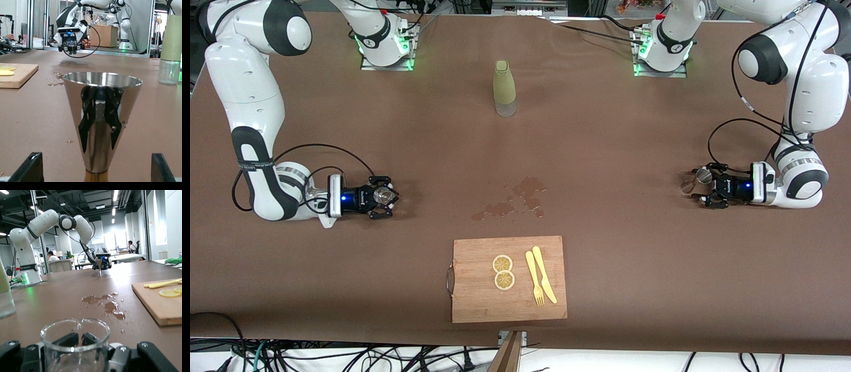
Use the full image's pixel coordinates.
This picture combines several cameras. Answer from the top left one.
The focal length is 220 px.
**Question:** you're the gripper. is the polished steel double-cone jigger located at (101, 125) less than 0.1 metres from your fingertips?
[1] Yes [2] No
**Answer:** 1

